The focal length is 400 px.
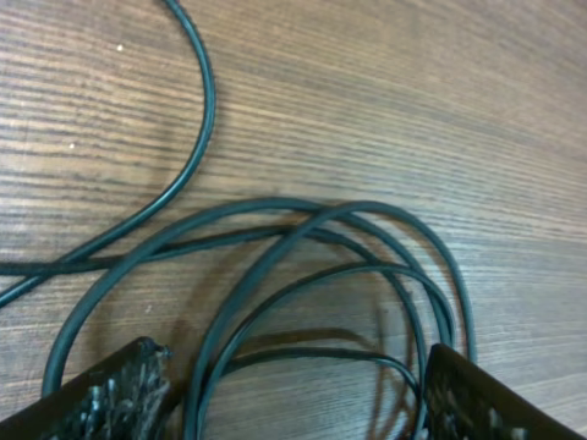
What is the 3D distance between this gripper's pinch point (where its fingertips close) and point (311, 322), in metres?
0.056

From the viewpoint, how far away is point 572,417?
243mm

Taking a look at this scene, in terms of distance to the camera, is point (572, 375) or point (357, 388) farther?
point (572, 375)

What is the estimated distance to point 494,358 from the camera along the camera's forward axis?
20.5cm

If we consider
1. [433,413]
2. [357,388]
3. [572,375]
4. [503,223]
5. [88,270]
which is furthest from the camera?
[572,375]

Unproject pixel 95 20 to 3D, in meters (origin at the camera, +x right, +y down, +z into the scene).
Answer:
(-0.058, -0.059, 0.117)

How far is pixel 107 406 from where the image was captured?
0.070m

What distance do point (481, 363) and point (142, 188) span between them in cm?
18.2

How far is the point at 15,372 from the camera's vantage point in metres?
0.105

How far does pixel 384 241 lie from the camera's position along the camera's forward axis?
0.168m

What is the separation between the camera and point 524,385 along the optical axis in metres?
0.218

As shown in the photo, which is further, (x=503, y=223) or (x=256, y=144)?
(x=503, y=223)

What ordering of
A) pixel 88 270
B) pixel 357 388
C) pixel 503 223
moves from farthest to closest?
pixel 503 223 > pixel 357 388 > pixel 88 270

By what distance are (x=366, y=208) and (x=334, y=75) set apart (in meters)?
0.055

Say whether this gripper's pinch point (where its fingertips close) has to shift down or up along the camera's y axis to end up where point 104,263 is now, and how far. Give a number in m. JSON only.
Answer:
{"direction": "up", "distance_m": 0.021}

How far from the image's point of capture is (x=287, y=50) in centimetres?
14.9

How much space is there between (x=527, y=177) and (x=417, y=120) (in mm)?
91

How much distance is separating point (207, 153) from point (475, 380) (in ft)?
0.330

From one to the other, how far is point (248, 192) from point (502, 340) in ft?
0.531

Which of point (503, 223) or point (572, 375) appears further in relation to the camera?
point (572, 375)

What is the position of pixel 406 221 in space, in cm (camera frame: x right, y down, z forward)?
(5.0, 0.1, 17.5)

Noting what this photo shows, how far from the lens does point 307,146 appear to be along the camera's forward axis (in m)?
0.152

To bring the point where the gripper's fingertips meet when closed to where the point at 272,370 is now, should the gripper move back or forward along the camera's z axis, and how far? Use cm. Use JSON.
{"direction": "forward", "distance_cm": 4.7}

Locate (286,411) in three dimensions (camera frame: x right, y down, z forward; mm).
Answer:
(-2, 70, 145)

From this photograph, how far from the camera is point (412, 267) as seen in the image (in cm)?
17.4

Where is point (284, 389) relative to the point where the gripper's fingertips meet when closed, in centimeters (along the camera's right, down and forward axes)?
(-0.4, 2.8, 4.9)

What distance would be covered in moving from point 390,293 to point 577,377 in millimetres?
172
